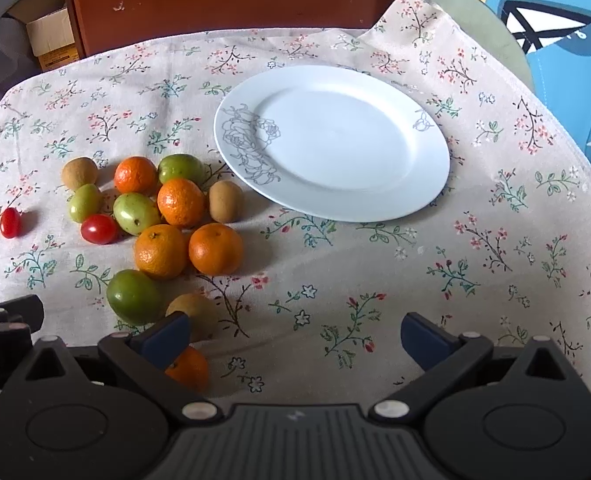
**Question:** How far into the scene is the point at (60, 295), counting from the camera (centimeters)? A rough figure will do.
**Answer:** 17

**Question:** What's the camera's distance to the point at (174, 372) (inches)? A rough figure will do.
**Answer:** 5

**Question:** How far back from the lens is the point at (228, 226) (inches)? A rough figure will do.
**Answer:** 8

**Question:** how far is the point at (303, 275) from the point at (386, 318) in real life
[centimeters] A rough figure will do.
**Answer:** 6

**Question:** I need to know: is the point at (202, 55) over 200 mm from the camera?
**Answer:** yes

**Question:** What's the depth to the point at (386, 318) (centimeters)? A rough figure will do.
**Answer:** 19

